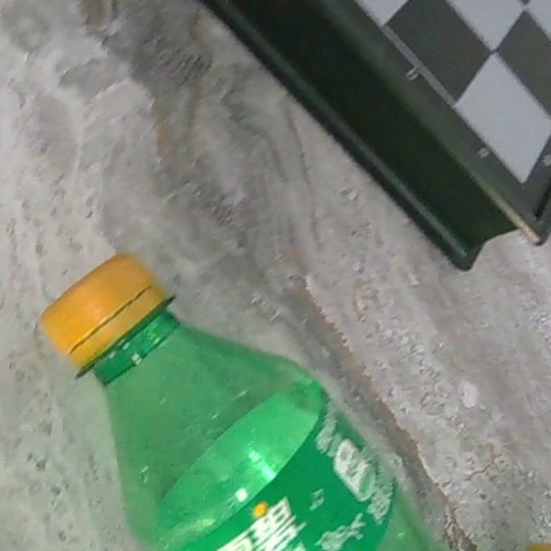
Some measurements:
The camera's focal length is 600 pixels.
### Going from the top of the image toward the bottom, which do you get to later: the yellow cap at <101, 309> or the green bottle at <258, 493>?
the green bottle

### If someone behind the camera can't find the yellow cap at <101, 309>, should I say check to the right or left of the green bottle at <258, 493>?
left

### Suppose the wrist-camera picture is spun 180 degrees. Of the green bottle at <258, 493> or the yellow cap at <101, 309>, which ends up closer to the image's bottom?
the yellow cap

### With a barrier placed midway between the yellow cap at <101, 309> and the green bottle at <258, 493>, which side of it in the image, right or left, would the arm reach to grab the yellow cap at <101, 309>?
left

